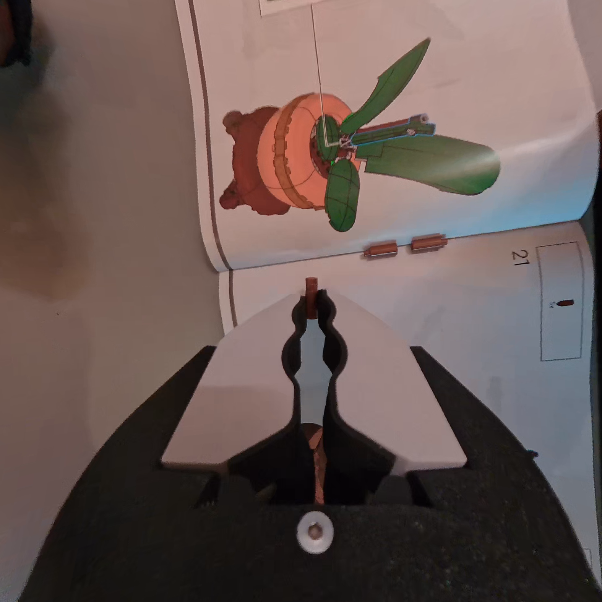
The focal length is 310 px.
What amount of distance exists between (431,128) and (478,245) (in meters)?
0.06

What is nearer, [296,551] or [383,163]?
[296,551]

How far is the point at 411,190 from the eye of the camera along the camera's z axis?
0.493 feet

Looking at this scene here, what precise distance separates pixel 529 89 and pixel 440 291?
0.10 meters

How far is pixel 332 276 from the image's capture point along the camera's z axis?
15.9 centimetres

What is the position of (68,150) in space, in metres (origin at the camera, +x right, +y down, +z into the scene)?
(-0.129, -0.083, 0.186)

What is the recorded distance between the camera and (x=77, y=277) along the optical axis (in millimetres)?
189

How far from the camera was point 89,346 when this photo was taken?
18.9cm

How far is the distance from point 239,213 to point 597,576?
25.8 cm

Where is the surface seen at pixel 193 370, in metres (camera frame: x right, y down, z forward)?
(-0.030, 0.020, 0.086)

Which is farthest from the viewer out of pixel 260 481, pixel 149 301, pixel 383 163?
pixel 149 301

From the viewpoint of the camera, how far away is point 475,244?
146mm

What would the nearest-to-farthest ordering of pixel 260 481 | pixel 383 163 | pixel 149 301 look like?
pixel 260 481
pixel 383 163
pixel 149 301

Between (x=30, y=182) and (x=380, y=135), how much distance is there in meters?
0.20

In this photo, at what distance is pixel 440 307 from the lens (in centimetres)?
14.9

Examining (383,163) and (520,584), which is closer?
(520,584)

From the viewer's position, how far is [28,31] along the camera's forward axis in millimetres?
168

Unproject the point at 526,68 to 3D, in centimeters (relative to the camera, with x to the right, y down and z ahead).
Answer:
(10.2, -10.4, 14.0)

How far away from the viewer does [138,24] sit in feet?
0.57

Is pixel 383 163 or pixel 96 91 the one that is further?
pixel 96 91

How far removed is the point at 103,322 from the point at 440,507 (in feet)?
0.64

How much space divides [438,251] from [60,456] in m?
0.25

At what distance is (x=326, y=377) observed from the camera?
16.2 cm
